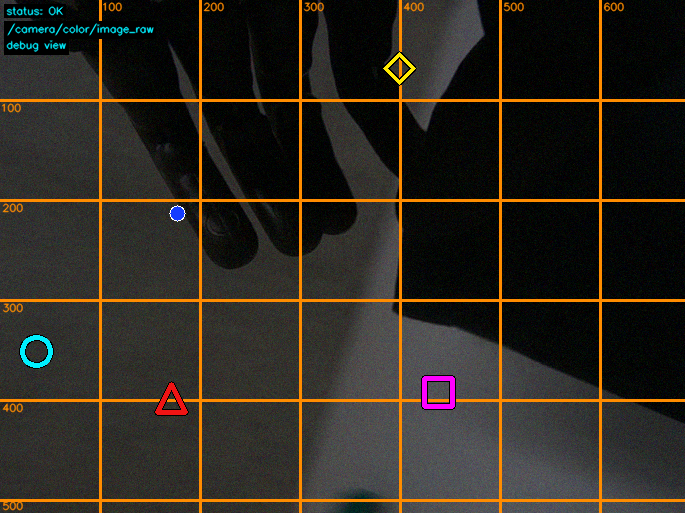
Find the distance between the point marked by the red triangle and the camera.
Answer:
56.5 cm
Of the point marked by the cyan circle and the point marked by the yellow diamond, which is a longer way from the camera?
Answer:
The point marked by the yellow diamond
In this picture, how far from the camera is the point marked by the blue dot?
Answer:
60.3 cm
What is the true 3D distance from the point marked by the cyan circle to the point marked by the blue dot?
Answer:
24.6 cm
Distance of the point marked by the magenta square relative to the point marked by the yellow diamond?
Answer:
61.8 cm
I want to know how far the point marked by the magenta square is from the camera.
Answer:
38.4 cm
